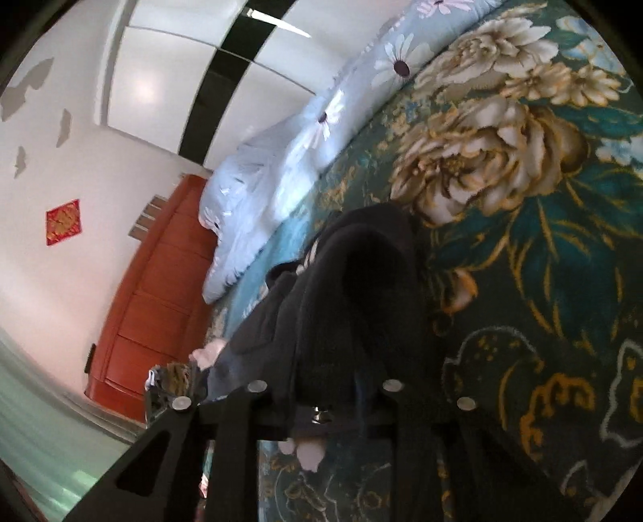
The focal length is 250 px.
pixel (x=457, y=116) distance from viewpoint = 19.9 cm.
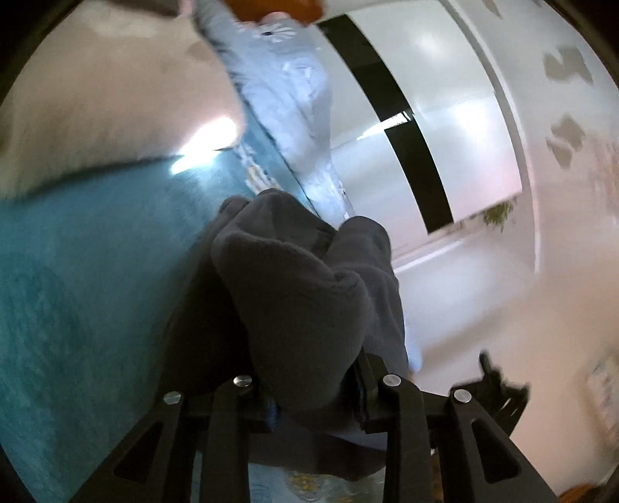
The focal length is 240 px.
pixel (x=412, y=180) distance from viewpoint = 170.3 cm.
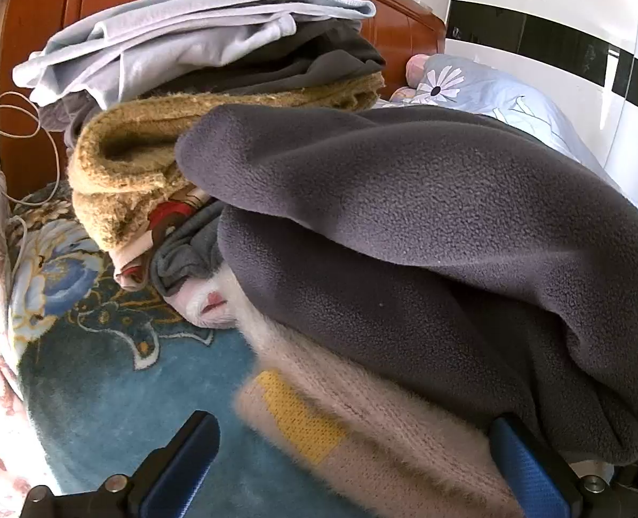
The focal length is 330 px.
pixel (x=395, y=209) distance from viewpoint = 8.8 cm.
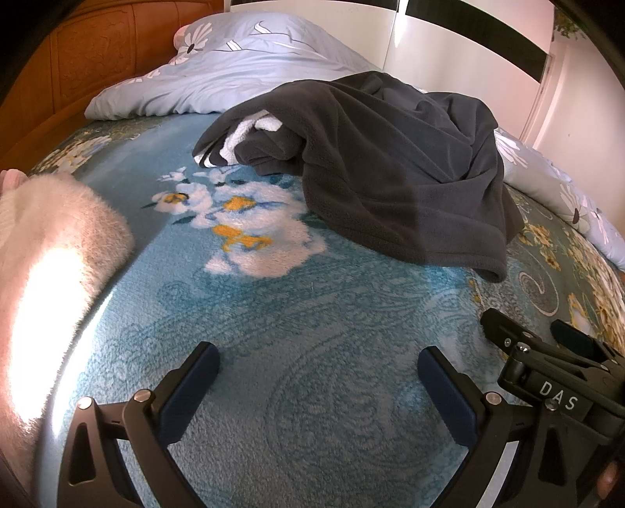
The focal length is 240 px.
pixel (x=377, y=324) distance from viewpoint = 10.7 cm.
